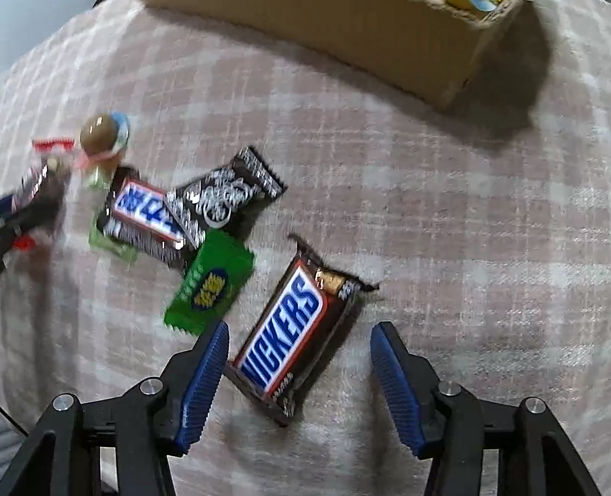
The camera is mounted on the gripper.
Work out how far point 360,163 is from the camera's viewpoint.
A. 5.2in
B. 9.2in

A

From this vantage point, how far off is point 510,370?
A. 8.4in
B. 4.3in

B

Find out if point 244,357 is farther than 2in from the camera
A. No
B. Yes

B

